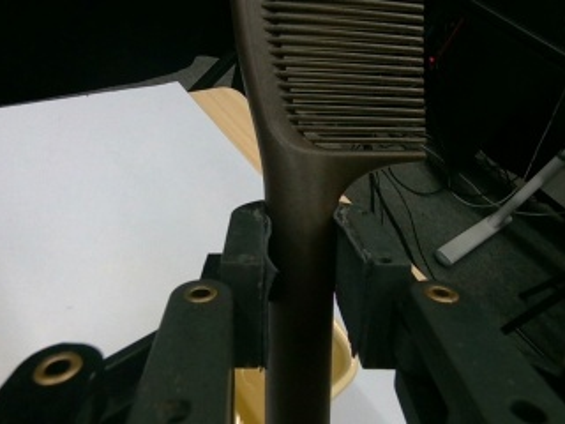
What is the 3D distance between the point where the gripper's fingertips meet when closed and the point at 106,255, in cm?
25.6

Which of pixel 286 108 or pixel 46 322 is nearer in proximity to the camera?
pixel 286 108

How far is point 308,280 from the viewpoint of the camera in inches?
3.79

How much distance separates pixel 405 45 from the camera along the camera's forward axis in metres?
0.10

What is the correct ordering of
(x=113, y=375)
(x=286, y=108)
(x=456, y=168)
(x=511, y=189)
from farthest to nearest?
1. (x=511, y=189)
2. (x=456, y=168)
3. (x=286, y=108)
4. (x=113, y=375)

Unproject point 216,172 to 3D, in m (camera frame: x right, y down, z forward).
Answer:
(-0.073, -0.044, 0.420)

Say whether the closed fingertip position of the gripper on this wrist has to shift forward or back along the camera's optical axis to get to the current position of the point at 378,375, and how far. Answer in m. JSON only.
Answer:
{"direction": "forward", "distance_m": 0.202}

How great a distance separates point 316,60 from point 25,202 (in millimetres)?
329

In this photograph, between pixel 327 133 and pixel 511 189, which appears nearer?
pixel 327 133

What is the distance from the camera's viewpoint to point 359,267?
78mm

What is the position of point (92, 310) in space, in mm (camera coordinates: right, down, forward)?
(-143, 74, 283)

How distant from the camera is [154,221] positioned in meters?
0.35

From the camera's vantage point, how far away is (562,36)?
1.23m

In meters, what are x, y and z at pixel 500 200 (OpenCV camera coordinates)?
(0.983, -0.052, 1.763)

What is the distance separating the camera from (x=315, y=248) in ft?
0.32

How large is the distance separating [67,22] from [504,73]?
4.447ft

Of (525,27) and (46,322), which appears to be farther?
(525,27)

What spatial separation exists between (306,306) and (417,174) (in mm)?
1783

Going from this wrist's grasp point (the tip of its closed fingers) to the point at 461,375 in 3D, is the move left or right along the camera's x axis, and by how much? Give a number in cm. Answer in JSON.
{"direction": "right", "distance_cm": 1.9}

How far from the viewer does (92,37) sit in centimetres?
81.6

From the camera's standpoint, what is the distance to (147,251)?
0.33m

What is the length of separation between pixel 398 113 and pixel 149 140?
14.55 inches

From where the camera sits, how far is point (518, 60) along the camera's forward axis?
1.32 metres

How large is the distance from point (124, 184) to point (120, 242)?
7.0 centimetres

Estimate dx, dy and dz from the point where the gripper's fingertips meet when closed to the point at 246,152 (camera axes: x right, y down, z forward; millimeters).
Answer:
(-48, -77, 347)

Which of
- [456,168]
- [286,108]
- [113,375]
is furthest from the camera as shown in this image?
[456,168]

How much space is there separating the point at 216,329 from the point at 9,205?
0.34 meters
